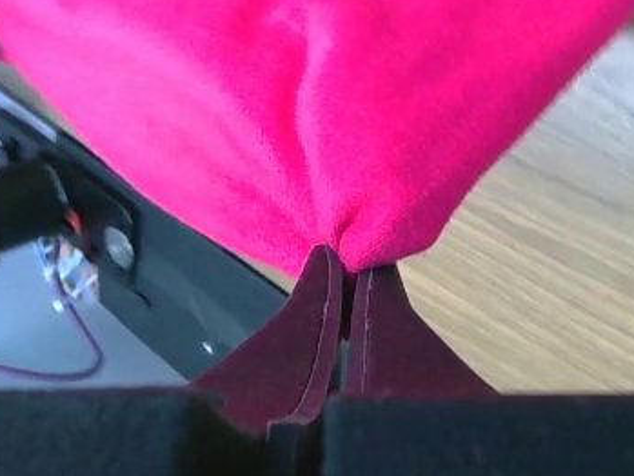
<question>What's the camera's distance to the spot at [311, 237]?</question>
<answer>0.148 m.</answer>
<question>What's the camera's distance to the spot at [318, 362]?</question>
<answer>0.088 m.</answer>
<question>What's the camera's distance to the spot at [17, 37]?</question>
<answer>0.189 m.</answer>
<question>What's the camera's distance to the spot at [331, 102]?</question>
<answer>0.141 m.</answer>
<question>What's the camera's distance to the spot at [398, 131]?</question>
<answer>0.138 m.</answer>
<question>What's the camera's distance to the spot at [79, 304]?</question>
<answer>0.623 m.</answer>
